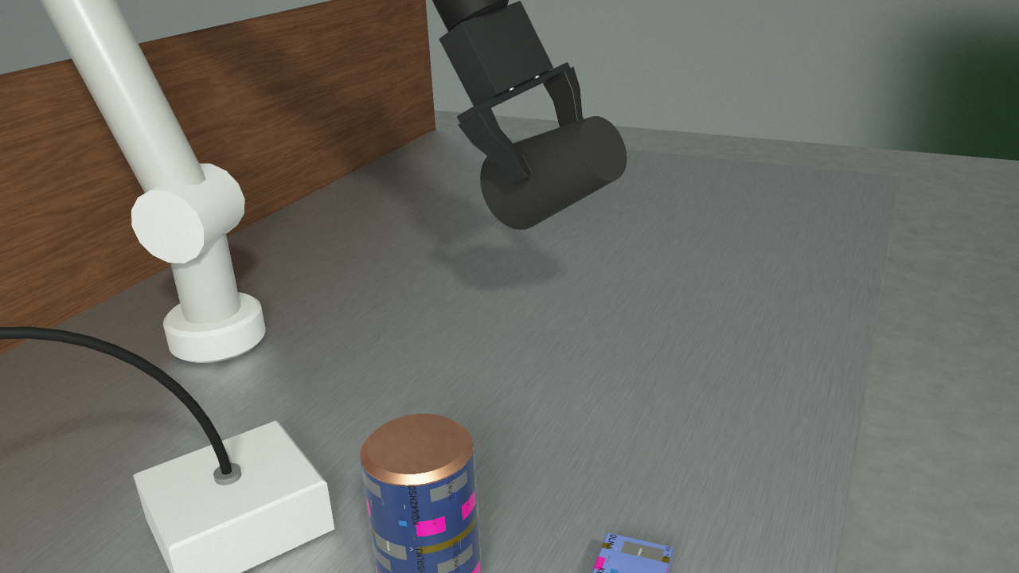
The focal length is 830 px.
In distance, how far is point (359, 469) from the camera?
65.6cm

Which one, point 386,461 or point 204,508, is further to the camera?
point 204,508

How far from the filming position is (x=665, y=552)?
51.3 centimetres

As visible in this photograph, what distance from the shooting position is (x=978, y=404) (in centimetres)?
227.5

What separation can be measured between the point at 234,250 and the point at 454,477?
698mm

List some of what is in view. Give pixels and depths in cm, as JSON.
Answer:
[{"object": "cup", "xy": [556, 172], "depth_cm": 66.0}]

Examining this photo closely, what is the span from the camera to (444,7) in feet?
2.159

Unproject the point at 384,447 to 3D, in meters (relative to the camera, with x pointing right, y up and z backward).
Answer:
(-0.072, -0.093, -0.479)

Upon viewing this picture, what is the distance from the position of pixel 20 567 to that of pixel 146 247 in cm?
30.3

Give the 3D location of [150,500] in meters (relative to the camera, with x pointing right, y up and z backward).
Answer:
(-0.244, -0.145, -0.561)

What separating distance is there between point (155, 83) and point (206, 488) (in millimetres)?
380

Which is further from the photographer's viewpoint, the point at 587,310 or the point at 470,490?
the point at 587,310

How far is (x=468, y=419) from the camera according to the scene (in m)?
0.711

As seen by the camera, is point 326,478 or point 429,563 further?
point 326,478

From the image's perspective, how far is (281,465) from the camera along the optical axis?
23.25 inches

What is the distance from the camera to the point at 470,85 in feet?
2.184

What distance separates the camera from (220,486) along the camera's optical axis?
1.876 feet

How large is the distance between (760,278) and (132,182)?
72.7cm
